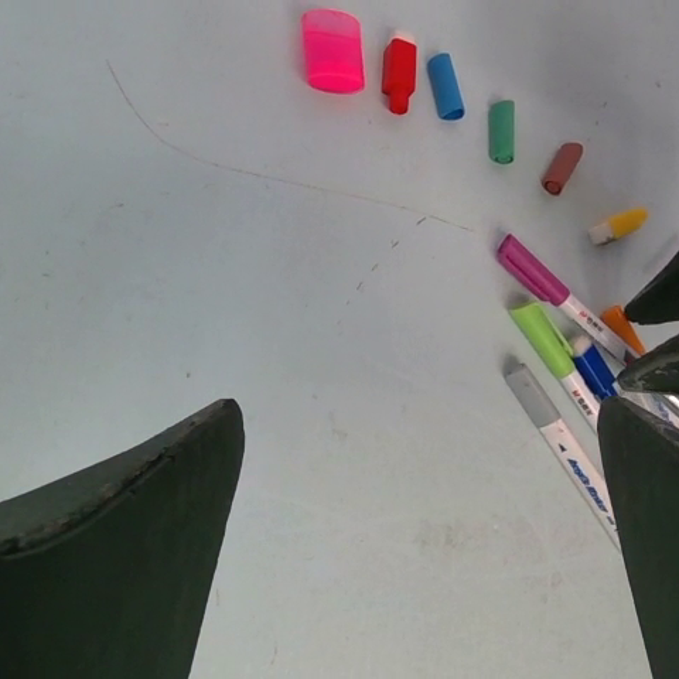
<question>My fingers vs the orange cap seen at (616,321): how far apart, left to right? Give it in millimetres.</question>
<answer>Just about 101 mm right.</answer>
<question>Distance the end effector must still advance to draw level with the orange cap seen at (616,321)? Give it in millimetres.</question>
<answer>It's 131 mm.</answer>
